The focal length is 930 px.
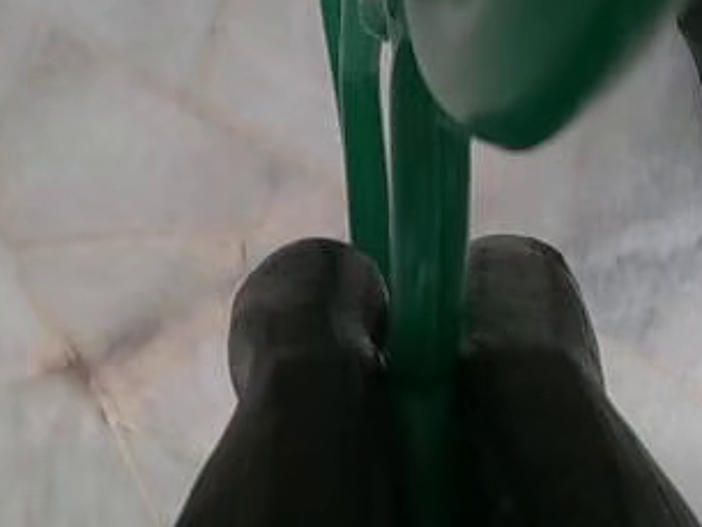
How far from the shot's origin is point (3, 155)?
2.004 ft

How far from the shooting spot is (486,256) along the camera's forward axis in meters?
0.09

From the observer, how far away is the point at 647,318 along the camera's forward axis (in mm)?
607

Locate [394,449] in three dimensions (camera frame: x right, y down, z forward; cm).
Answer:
(0.3, 1.4, 6.8)

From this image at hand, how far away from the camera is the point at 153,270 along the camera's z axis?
62.7 centimetres

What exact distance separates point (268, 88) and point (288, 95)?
0.01 meters

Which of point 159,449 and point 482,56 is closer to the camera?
point 482,56

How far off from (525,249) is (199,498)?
4.6cm

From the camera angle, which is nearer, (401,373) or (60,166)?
(401,373)

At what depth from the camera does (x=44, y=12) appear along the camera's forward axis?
0.57 meters

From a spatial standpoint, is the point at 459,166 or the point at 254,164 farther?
the point at 254,164

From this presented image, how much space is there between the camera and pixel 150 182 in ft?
1.99

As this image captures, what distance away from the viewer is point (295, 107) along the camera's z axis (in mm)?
578

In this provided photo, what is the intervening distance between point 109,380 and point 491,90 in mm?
614

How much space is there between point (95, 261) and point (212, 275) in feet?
0.27

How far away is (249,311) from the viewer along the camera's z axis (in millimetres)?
86

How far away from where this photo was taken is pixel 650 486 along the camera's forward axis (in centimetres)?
6.8

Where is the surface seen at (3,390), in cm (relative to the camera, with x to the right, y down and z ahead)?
(-25.8, 9.4, 67.6)

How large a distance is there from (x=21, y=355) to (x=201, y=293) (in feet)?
0.49

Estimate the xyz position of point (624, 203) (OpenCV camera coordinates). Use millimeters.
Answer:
(170, -37, 582)

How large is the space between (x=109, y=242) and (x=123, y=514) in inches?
8.67
